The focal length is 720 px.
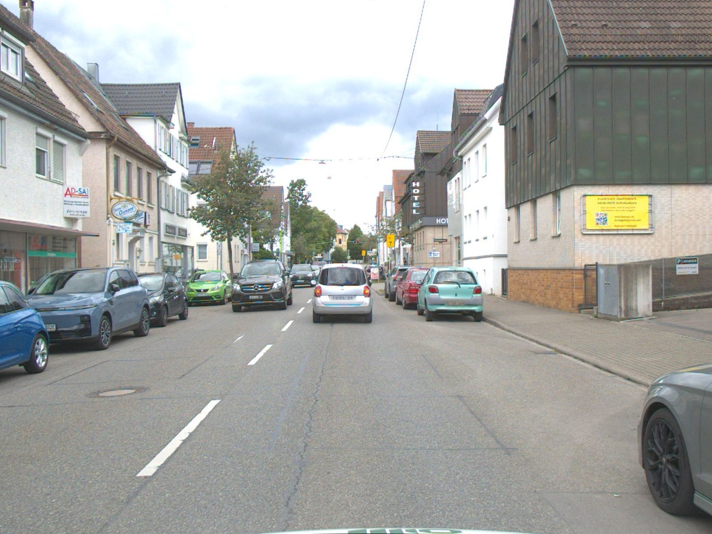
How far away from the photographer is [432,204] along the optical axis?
5618 cm

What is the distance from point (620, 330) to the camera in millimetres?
15727

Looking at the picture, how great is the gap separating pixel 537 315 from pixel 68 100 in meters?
19.8

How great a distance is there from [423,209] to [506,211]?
2658cm

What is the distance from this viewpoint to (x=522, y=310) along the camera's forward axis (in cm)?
2307

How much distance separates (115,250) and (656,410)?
88.6 feet

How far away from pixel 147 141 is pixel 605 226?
24.6 meters

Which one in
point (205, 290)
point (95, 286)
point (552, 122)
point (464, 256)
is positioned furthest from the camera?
point (464, 256)

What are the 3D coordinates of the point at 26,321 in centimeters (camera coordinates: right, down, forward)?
(-507, 80, 1114)

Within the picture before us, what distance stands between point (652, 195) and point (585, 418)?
14613mm

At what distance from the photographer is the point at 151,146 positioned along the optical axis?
36.7m

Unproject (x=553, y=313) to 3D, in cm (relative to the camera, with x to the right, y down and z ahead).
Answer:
(586, 130, 2120)

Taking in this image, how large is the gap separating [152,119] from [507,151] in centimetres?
1846

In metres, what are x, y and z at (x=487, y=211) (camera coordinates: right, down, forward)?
(6.03, -2.42, 32.69)

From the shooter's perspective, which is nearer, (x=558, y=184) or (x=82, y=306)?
(x=82, y=306)

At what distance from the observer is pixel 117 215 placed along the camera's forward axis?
28.8m

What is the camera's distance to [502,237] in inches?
1228

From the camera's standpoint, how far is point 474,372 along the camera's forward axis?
1083 centimetres

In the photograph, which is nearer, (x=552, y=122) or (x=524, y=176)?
(x=552, y=122)

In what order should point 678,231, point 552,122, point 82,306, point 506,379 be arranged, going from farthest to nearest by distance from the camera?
point 552,122
point 678,231
point 82,306
point 506,379

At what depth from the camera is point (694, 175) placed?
66.8 ft

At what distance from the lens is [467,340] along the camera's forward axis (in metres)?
15.6

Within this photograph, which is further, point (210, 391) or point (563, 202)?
point (563, 202)
